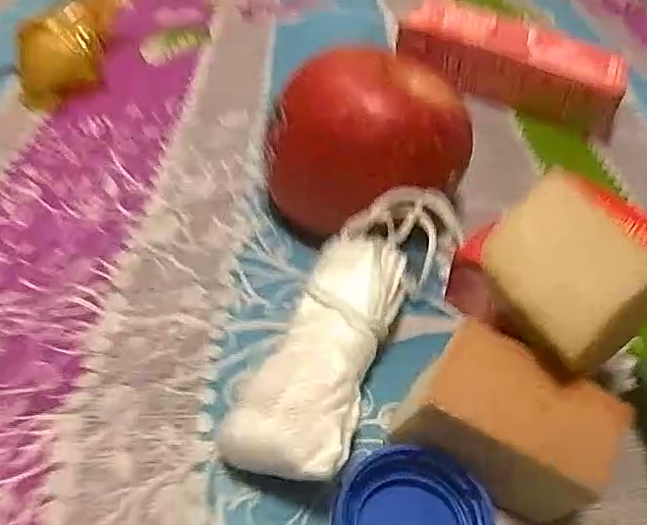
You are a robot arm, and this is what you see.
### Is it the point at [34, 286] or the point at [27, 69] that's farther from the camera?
point at [27, 69]

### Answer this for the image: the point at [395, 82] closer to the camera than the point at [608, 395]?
No.

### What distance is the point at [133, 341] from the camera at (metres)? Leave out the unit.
0.178

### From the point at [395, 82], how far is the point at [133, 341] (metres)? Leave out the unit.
0.123

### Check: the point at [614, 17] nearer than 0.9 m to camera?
Yes.

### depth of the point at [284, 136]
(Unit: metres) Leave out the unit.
0.211

